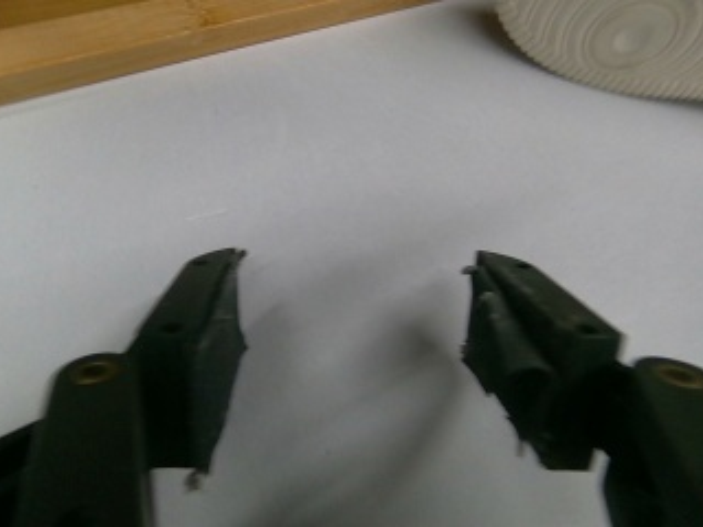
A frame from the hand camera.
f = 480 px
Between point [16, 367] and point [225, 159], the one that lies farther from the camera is point [225, 159].
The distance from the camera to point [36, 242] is 11 centimetres.
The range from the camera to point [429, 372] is 11 centimetres.
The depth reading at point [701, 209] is 15 centimetres.
